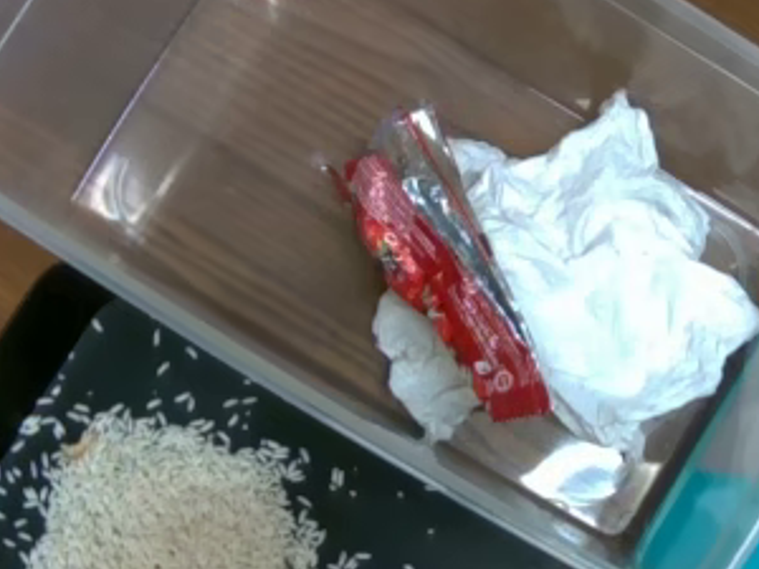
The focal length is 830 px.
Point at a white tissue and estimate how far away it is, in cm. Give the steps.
Pixel: (638, 317)
Edges: (567, 137), (677, 406)
Span in pixels = sqrt((677 - 567)**2 + (406 - 137)**2) = 291 px
Real span ~ 12.3 cm
Distance from the camera = focal length * real span / span in pixels = 830 * 12.3 / 291 = 35.1 cm
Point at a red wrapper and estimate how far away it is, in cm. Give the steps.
Pixel: (426, 241)
Edges: (379, 136), (500, 420)
Span in pixels = sqrt((500 - 379)**2 + (420 - 136)**2) = 309 px
Real span ~ 12.2 cm
Distance from the camera = focal length * real span / span in pixels = 830 * 12.2 / 309 = 32.8 cm
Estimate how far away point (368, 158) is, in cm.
32.5
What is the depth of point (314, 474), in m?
0.361
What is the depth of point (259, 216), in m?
0.370
